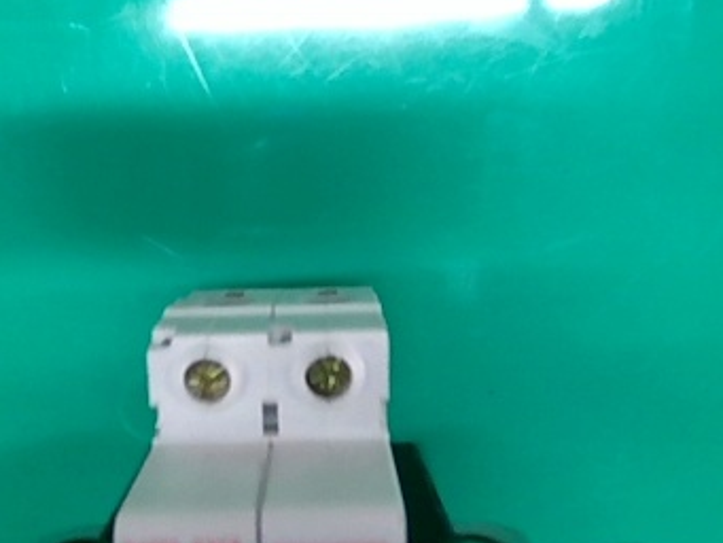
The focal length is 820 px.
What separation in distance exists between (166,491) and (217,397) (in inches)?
0.66

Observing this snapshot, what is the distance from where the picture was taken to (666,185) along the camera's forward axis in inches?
6.49

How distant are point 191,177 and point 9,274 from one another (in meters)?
0.041

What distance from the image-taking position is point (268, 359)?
126 mm

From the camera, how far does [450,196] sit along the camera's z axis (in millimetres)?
163

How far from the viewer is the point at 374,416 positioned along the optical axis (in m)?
0.130

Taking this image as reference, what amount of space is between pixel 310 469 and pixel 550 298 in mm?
71

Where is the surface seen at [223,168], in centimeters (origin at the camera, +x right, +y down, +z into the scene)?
(-2.7, -2.0, 15.9)

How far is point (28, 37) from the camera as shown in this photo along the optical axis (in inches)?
5.93

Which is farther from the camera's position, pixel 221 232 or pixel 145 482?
pixel 221 232

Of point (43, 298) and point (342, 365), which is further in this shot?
point (43, 298)

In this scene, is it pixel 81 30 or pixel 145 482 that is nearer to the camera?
pixel 145 482

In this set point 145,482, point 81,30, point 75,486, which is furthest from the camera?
point 75,486

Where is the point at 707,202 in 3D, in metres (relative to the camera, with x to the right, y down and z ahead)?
(0.070, -0.014, 0.166)

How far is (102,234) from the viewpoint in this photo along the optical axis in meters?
0.160

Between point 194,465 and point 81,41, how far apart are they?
0.083 meters

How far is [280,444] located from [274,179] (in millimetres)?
56

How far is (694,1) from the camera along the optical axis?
157 mm

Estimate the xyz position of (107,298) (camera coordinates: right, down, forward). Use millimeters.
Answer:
(-51, 5, 163)

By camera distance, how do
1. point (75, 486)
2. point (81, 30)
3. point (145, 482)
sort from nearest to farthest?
point (145, 482), point (81, 30), point (75, 486)

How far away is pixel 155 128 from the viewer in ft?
0.512

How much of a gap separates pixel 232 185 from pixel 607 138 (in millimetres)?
75

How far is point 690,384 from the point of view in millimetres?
175
